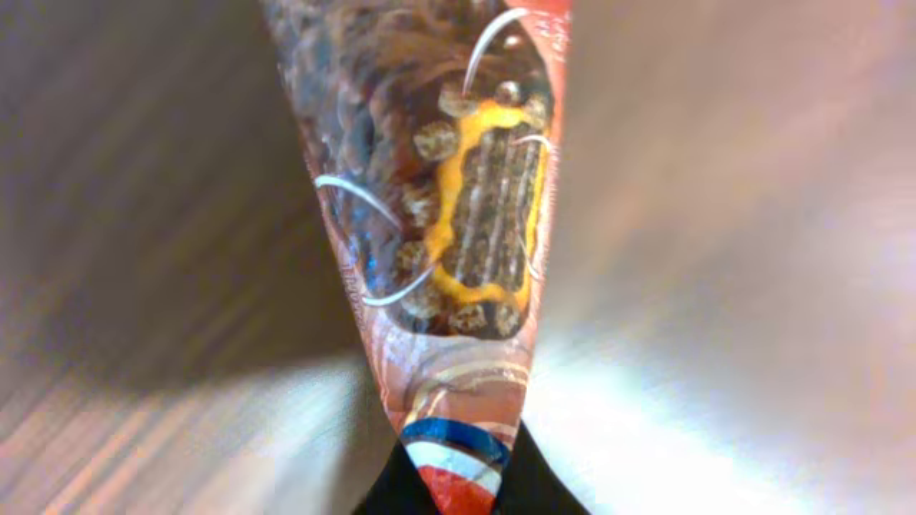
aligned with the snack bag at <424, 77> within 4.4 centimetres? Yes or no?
no
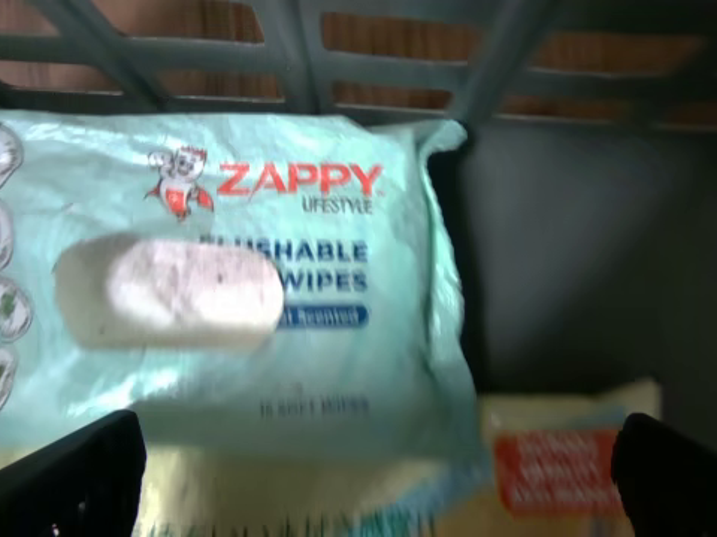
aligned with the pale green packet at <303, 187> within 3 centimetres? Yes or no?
no
